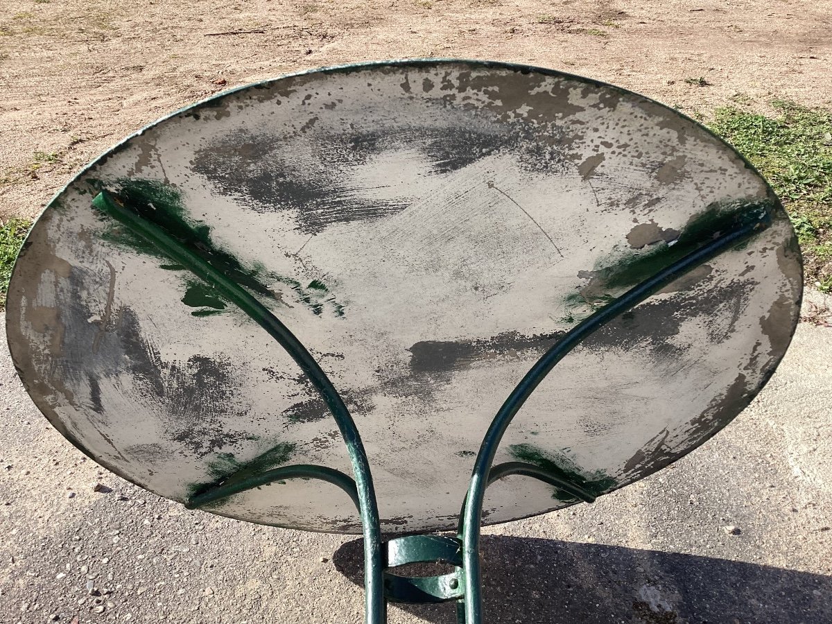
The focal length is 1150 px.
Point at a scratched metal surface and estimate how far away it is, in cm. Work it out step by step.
Pixel: (403, 288)
Endpoints: (12, 317), (799, 265)
Apparent span = sqrt((799 - 12)**2 + (317 - 265)**2) = 789 px
Physical span ~ 88.0 cm
Depth = focal length * physical span / apparent span = 1150 * 88.0 / 789 = 128.3 cm
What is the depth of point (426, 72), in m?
1.095
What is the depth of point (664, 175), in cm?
118.1
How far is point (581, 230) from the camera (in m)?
1.221
